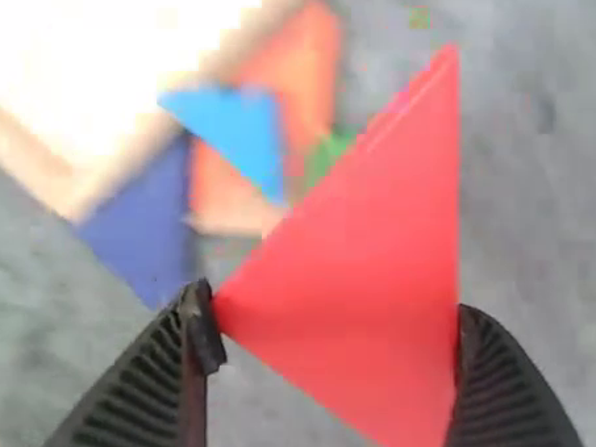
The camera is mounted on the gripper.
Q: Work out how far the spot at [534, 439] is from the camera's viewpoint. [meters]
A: 0.09 m
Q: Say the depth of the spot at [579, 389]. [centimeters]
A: 24 cm
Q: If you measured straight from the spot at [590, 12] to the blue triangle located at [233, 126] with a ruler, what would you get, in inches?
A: 5 in
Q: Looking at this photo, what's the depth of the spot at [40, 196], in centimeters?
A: 19 cm
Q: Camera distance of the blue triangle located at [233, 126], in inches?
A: 7 in
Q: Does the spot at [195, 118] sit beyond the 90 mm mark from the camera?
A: yes
